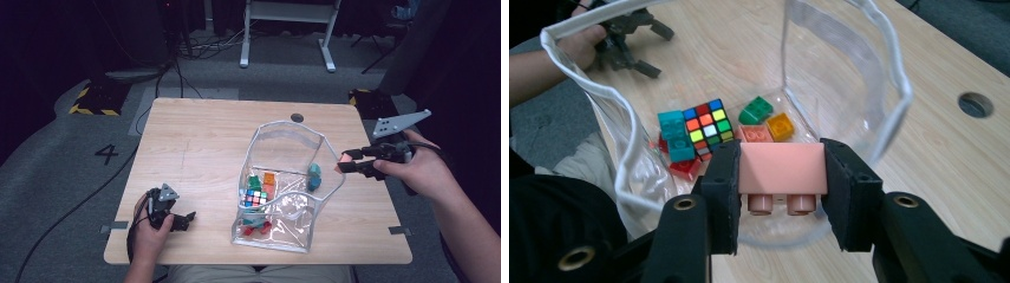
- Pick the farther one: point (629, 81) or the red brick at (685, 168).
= point (629, 81)
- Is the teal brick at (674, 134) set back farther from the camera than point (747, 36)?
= No.
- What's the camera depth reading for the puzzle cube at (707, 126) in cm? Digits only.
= 33.3
